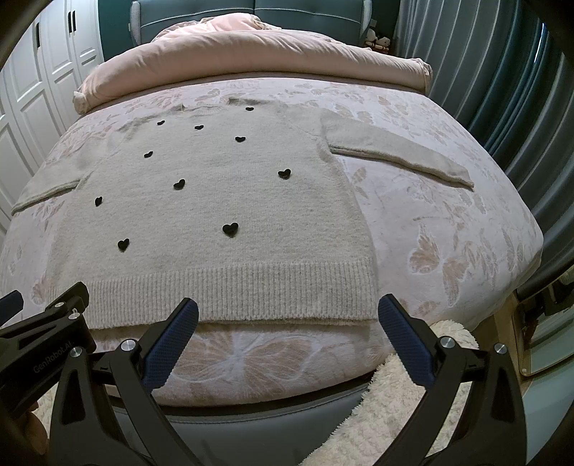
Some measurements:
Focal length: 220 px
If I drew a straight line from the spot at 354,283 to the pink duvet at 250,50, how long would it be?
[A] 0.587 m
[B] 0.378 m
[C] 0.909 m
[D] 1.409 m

[C]

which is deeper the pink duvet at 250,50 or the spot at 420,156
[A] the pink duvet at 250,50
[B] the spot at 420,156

[A]

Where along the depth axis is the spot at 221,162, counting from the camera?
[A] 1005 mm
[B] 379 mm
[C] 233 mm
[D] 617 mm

[B]

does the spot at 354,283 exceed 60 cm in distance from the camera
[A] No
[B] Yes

[A]

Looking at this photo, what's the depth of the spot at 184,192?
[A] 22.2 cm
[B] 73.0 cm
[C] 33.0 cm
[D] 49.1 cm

[C]

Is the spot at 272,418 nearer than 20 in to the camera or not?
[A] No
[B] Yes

[B]

